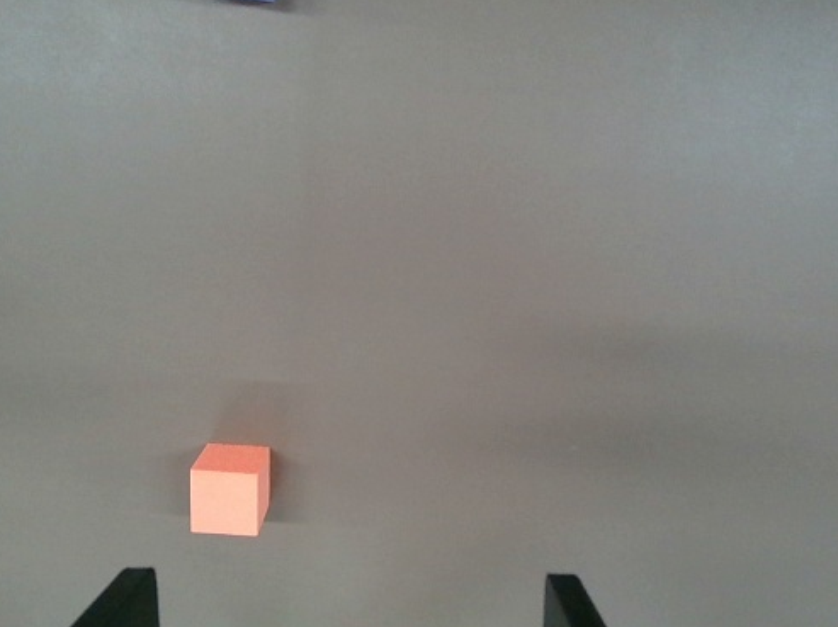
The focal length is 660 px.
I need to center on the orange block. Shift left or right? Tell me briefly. Left.
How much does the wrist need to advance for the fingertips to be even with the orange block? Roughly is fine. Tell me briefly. About 41 cm.
